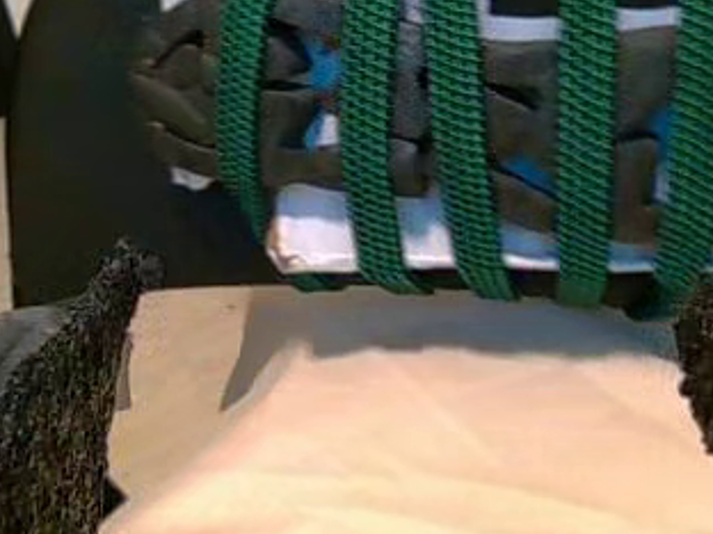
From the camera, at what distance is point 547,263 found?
0.31 metres

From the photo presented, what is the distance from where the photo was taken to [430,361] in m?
0.36

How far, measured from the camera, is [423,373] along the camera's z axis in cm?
35.2

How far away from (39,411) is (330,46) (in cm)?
23.4

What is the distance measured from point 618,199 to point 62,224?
0.22 m

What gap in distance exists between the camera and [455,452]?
0.32m

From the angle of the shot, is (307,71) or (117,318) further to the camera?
(307,71)

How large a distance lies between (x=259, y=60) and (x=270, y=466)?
0.466 feet

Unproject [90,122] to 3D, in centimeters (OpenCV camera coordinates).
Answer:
(-10.3, -5.6, 35.3)

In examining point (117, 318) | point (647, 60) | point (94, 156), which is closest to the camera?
point (117, 318)

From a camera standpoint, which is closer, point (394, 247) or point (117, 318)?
point (117, 318)

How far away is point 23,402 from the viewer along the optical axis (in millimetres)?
75

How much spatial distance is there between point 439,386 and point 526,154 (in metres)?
0.10

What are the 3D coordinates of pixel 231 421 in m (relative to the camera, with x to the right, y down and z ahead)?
(-0.049, 0.060, 0.363)

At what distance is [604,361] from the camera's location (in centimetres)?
34.5

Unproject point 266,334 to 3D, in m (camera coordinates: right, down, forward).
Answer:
(-0.040, 0.029, 0.408)

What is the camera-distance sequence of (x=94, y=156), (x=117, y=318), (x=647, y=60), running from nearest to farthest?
(x=117, y=318) → (x=647, y=60) → (x=94, y=156)

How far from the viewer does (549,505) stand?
0.30 meters

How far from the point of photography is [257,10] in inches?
11.22

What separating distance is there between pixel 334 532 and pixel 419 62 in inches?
5.96

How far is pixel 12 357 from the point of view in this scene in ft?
0.26

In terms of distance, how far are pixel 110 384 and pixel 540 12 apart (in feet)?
0.70

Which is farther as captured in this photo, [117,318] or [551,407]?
[551,407]
